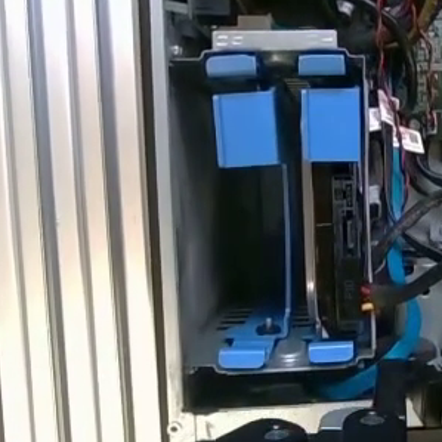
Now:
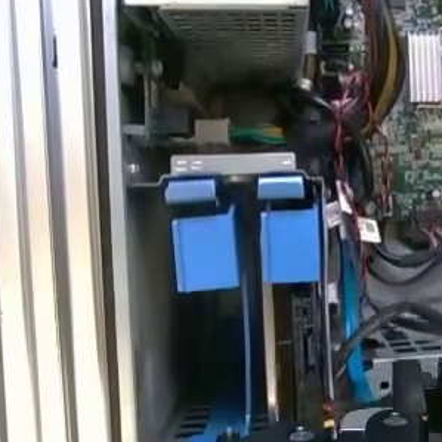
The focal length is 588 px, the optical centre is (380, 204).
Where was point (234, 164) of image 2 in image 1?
[275, 41]
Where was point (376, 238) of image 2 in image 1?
[419, 150]
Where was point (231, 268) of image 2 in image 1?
[271, 147]
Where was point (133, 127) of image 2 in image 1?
[176, 5]
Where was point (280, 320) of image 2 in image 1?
[319, 201]
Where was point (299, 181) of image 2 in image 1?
[340, 58]
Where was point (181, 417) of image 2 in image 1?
[222, 316]
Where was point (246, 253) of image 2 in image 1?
[286, 136]
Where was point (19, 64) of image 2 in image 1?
out of view
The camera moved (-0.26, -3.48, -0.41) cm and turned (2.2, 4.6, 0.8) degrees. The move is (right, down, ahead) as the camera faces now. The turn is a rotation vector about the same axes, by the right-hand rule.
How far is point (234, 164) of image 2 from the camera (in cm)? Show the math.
Match in image 1: (275, 41)
Lens distortion: small
Without the rotation = (275, 41) rotated by (-2.2, -4.6, -0.8) degrees = (225, 64)
Parallax in y = 64 - 164 = -100 px
Pixels from centre = 64 - 204 = -140 px
Depth = (focal length * move down - pixels from centre * move ahead) / parallax = (588 * (-3.48) - (-140) * (-0.41)) / (-100) = (-2046.24 - 57.4) / (-100) = -2103.64 / (-100) = 21.0 cm
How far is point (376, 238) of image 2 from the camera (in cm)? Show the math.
Match in image 1: (419, 150)
Lens distortion: small
Without the rotation = (419, 150) rotated by (-2.2, -4.6, -0.8) degrees = (371, 173)
Parallax in y = 173 - 238 = -65 px
Pixels from centre = 173 - 204 = -31 px
Depth = (focal length * move down - pixels from centre * move ahead) / parallax = (588 * (-3.48) - (-31) * (-0.41)) / (-65) = (-2046.24 - 12.71) / (-65) = -2058.95 / (-65) = 31.7 cm
